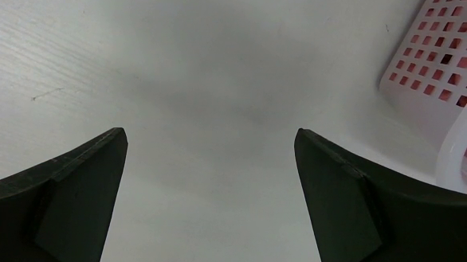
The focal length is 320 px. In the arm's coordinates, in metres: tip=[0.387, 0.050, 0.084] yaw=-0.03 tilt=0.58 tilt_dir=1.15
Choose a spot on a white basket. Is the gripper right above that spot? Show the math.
White basket: at (435, 52)
Where the gripper would land: (183, 85)
Offset right in the image ≈ 0.160 m
Offset up in the image ≈ 0.025 m
Image right, in the arm's axes = (cos(yaw), sin(yaw)) = (cos(-0.03), sin(-0.03)) = (1.000, -0.030)
Image up, in the arm's axes = (-sin(yaw), cos(yaw)) = (0.030, 1.000)
Move = offset right × image right + offset up × image up = 0.160 × (1.000, -0.030) + 0.025 × (0.030, 1.000) = (0.161, 0.020) m
Target = tip + move = (0.387, 0.050) + (0.161, 0.020) = (0.548, 0.070) m
Distance to move = √(0.161² + 0.020²) = 0.162 m
Lined up (within 0.02 m)? 0.162 ≥ 0.02, so no
